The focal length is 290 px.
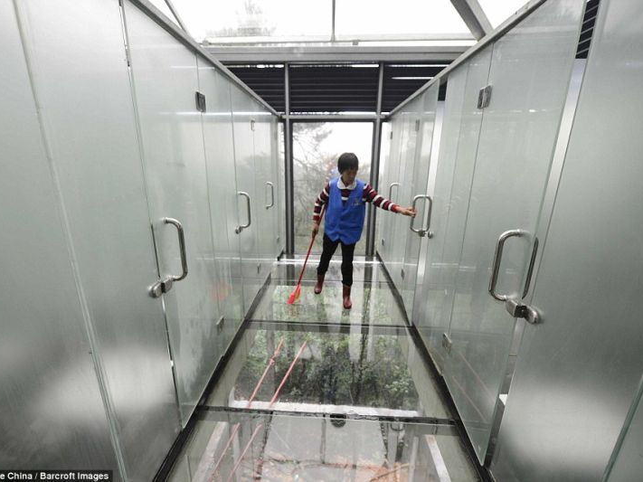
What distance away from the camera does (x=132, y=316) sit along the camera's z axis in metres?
1.09

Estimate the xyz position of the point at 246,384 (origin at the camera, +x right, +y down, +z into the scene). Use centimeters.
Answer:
(-51, 97, 193)

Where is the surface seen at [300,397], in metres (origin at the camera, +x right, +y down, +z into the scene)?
(-0.13, 0.99, 1.82)

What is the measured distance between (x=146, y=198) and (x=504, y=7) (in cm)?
323

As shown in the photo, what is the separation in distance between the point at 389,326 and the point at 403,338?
0.20 meters

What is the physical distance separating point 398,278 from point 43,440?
292cm

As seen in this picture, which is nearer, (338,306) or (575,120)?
(575,120)

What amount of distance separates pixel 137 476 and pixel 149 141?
1.36 m

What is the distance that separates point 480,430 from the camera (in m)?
1.42

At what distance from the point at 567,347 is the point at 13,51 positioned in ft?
5.68

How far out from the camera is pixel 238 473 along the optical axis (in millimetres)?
1382

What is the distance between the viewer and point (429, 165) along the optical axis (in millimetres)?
2250

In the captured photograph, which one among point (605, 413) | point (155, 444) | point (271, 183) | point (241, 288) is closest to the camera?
point (605, 413)

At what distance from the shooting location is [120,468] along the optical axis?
3.49ft

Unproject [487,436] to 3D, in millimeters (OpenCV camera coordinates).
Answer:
(780, 917, 1351)

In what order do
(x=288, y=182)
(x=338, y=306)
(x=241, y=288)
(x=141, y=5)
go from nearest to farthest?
(x=141, y=5), (x=241, y=288), (x=338, y=306), (x=288, y=182)

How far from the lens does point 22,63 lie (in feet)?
2.30

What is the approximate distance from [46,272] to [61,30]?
26.3 inches

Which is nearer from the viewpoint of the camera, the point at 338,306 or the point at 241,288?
the point at 241,288

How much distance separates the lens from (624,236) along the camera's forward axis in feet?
2.47

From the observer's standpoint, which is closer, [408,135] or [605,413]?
[605,413]

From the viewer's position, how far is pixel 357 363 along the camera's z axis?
6.96 ft

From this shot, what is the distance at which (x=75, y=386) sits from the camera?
2.89ft
